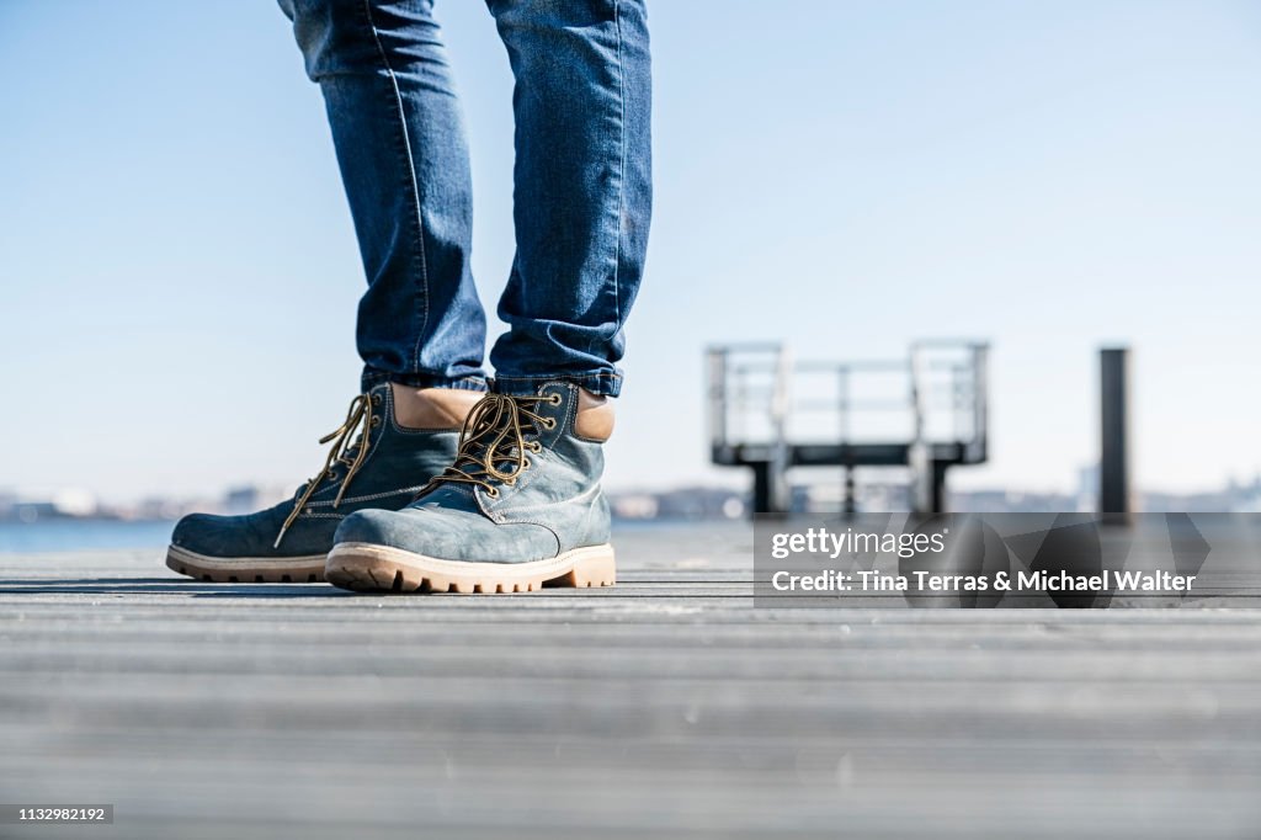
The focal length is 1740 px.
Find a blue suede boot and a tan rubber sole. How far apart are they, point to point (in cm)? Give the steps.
Blue suede boot: pixel (333, 489), depth ≈ 187.8 cm
Tan rubber sole: pixel (463, 573), depth ≈ 163.4 cm
Offset across the image ≈ 17.7 cm
Depth offset = 187.8 - 163.4 = 24.4 cm
Straight-line distance = √(offset across the image² + depth offset²) = √(17.7² + 24.4²) = 30.1 cm
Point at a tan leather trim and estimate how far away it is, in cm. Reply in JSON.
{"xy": [432, 407], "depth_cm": 186.7}
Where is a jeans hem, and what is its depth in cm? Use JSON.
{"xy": [576, 378], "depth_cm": 177.6}
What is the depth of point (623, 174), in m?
1.781
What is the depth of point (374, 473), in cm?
186.4
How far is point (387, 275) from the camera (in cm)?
186.7
